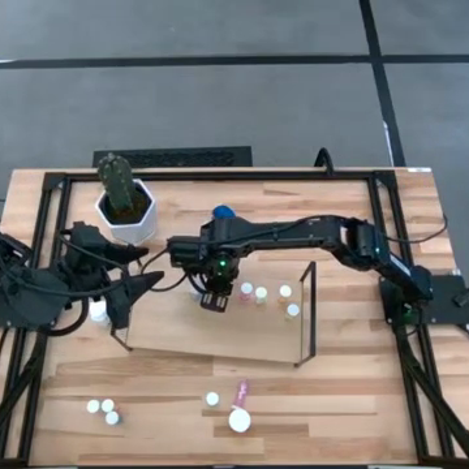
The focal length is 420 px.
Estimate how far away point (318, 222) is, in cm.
72.1
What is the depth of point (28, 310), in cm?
46.9
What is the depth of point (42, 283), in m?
0.479
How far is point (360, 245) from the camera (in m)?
0.737
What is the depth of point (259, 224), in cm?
74.5
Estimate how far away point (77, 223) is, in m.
0.571
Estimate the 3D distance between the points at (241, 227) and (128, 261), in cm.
21.1
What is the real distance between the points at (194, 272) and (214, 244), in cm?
15.5
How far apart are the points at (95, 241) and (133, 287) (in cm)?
9.2
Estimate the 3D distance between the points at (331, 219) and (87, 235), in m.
0.407
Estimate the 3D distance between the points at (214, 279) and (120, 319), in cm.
38.3
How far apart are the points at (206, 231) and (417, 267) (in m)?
0.475
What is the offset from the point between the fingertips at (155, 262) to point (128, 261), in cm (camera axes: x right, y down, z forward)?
-4.5, -0.1, 1.3
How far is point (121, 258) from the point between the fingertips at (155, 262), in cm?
5.5
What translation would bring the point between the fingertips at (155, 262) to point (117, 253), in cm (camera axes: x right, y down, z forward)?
-5.8, -1.4, -0.3
